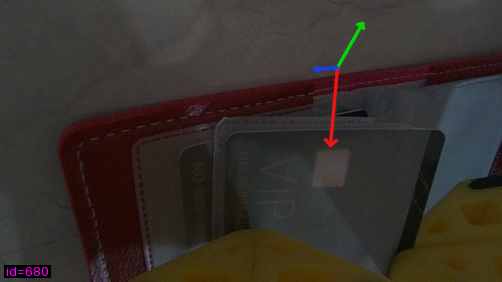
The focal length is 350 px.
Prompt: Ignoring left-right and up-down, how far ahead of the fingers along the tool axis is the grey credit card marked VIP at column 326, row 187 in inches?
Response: 0.2 in

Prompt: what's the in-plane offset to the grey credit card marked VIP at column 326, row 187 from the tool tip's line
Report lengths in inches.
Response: Right 0.8 in, then up 0.6 in

